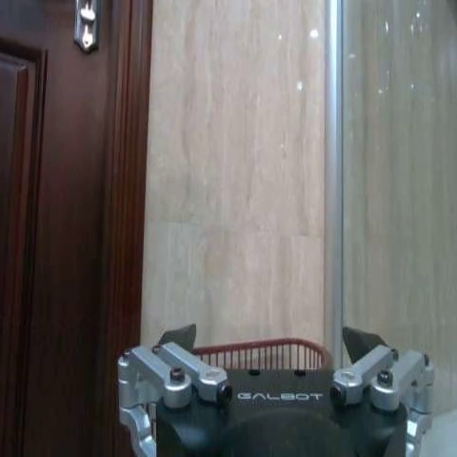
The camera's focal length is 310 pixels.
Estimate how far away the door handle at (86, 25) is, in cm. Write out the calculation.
Physical size ~ 4.9 cm
Opposite edges: (74, 25), (98, 26)
Apparent size = sqrt((98 - 74)**2 + (26 - 25)**2) = 24 px
Depth = focal length * physical size / apparent size = 310 * 4.9 / 24 = 63.3 cm
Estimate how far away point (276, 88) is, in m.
0.808
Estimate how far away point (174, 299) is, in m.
0.648
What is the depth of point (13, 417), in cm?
58.5
